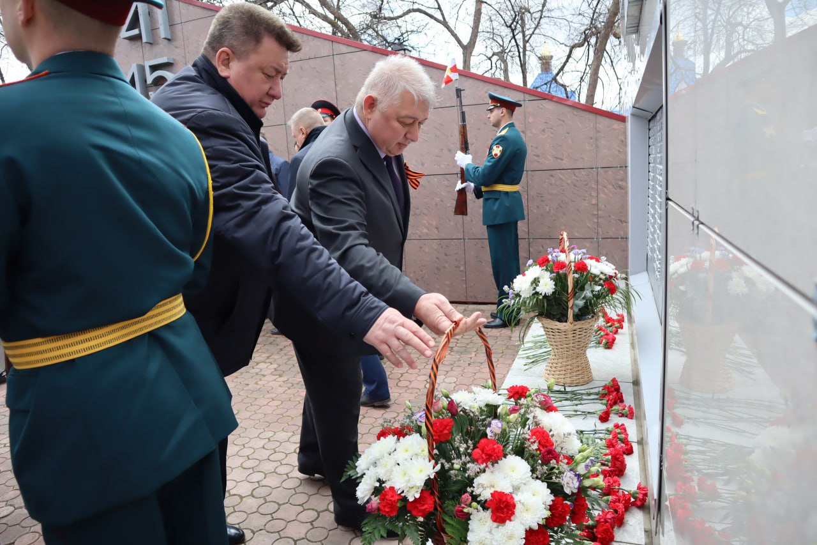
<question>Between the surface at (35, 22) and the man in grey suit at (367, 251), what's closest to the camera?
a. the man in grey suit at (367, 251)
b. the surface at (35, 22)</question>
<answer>b.</answer>
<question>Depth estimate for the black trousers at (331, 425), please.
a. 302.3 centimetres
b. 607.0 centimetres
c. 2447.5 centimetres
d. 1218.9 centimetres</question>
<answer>a.</answer>
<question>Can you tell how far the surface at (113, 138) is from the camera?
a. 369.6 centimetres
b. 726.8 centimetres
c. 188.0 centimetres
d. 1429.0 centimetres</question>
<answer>c.</answer>
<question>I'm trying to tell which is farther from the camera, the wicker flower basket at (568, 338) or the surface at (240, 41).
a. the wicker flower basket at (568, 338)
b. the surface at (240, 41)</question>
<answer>a.</answer>
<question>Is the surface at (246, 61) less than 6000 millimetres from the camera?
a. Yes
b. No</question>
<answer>a.</answer>
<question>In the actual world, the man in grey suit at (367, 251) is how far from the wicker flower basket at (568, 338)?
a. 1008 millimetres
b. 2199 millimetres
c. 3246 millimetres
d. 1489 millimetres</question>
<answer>d.</answer>
